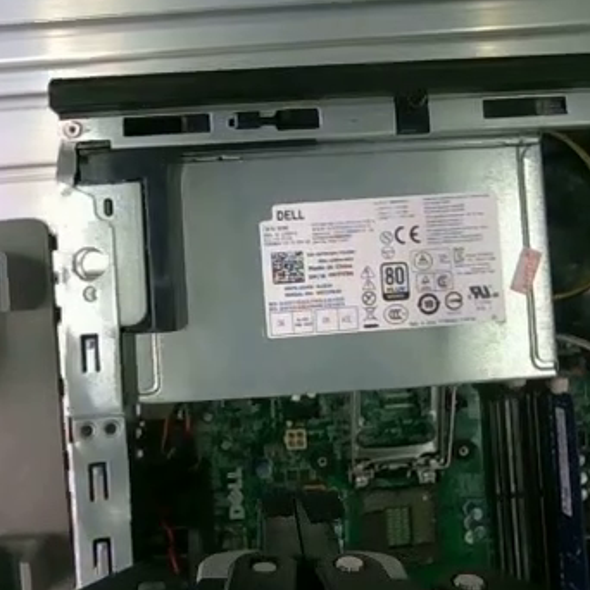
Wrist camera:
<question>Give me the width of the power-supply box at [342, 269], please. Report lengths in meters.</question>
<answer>0.079 m</answer>
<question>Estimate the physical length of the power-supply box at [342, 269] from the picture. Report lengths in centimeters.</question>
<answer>11.7 cm</answer>
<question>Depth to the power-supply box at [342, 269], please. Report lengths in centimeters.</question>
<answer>22.1 cm</answer>
